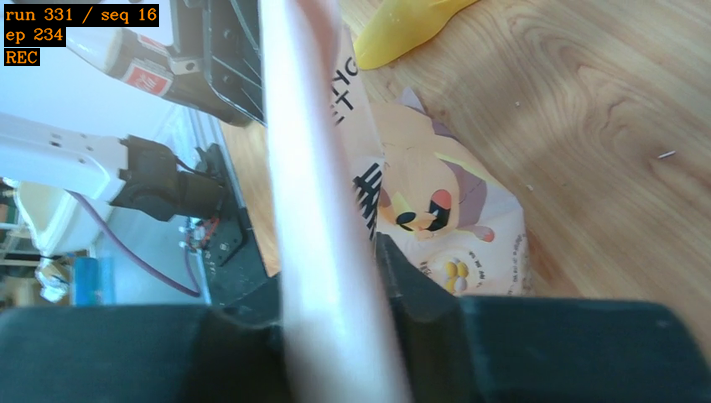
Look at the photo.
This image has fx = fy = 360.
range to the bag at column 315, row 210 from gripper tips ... 7.5 centimetres.
